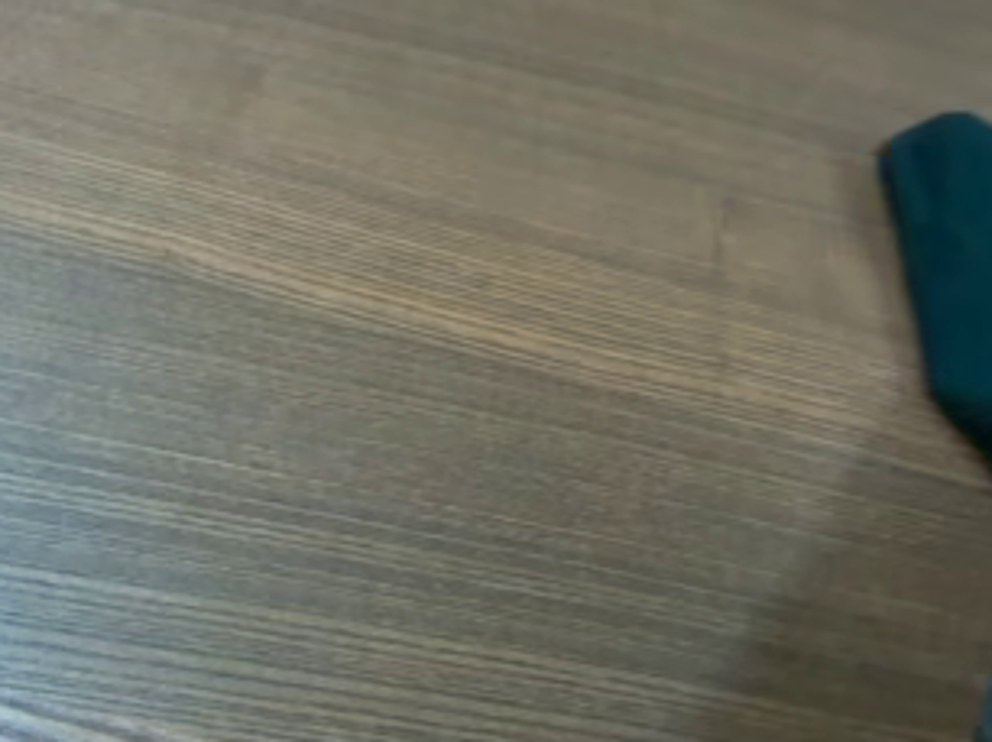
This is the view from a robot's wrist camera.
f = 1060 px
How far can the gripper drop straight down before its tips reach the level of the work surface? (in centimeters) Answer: 12.9 cm
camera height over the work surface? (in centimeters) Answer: 22.0 cm
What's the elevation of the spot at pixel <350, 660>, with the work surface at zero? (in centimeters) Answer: 0.0 cm
